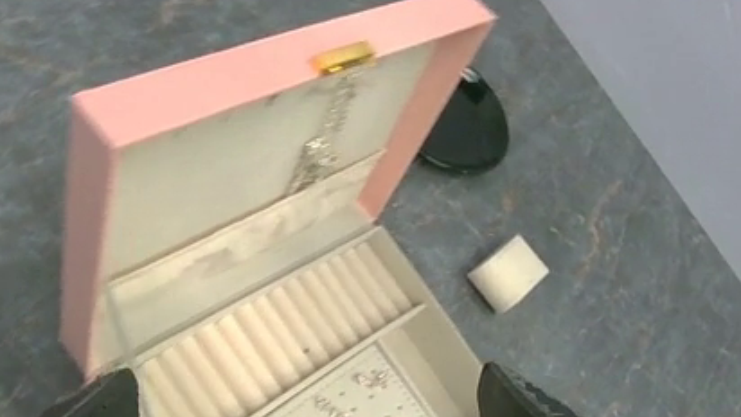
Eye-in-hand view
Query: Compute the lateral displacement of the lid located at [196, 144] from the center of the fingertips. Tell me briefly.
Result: 49 millimetres left, more or less.
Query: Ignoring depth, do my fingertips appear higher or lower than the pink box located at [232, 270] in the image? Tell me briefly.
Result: In the image, the fingertips appear lower than the pink box located at [232, 270].
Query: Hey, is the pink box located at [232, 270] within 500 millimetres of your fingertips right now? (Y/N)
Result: Y
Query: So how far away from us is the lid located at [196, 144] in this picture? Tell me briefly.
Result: Estimated at 308 millimetres.
